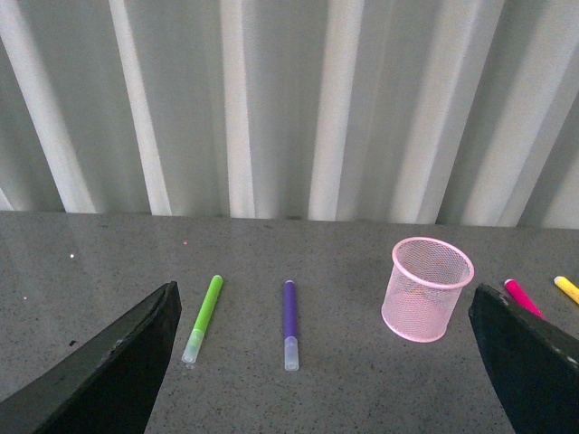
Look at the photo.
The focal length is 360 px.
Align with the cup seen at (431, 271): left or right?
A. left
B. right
B. right
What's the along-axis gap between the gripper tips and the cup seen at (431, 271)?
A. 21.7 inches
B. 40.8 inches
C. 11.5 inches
C. 11.5 inches
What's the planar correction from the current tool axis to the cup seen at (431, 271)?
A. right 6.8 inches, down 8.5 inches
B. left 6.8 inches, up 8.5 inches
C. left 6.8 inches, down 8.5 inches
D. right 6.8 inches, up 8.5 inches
A. right 6.8 inches, down 8.5 inches
